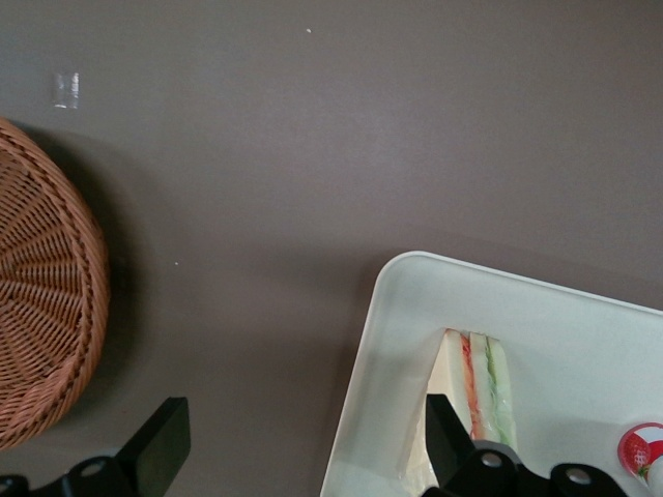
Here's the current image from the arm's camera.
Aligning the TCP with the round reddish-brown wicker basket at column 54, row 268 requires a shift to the left.
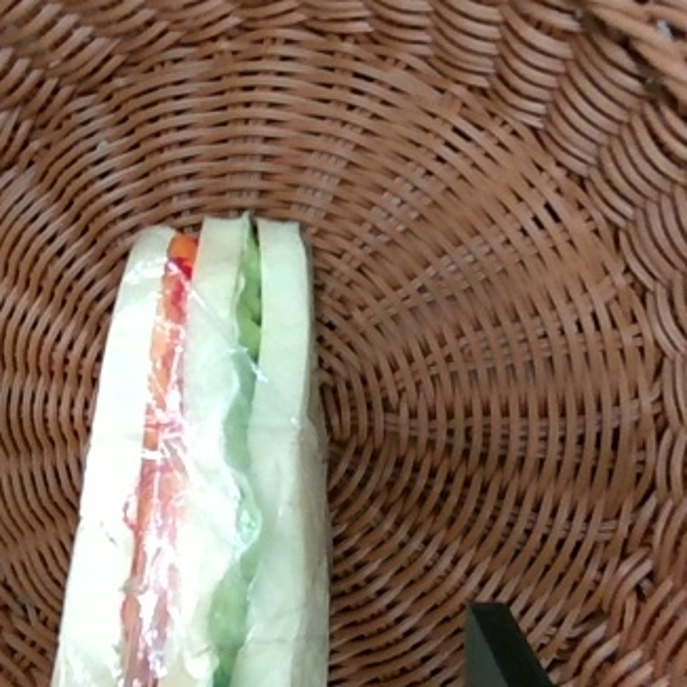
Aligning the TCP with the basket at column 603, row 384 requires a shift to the right.
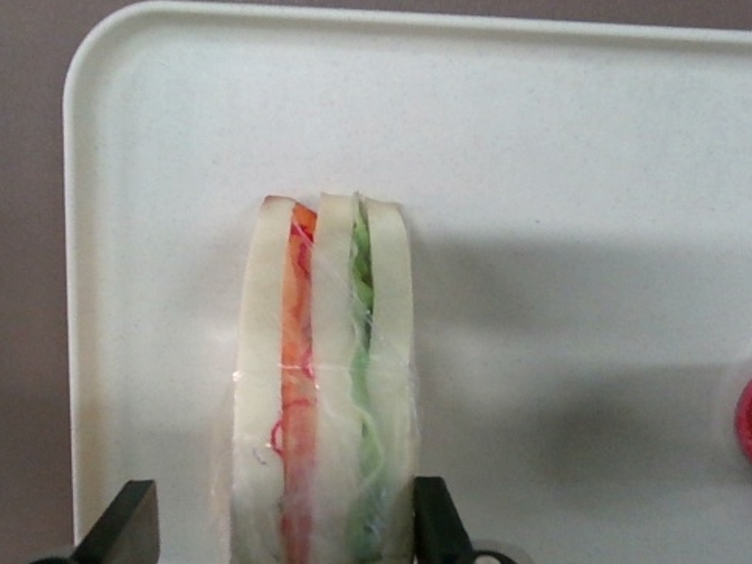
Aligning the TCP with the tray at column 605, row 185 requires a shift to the right.
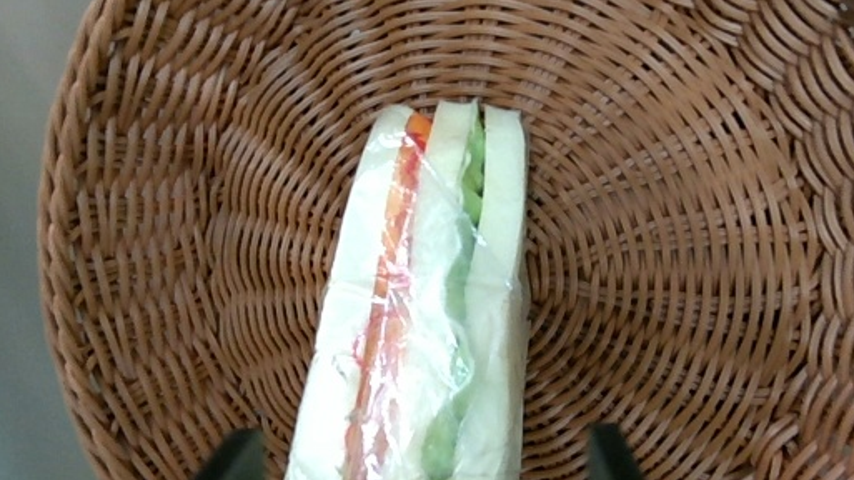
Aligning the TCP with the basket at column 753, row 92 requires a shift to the right.
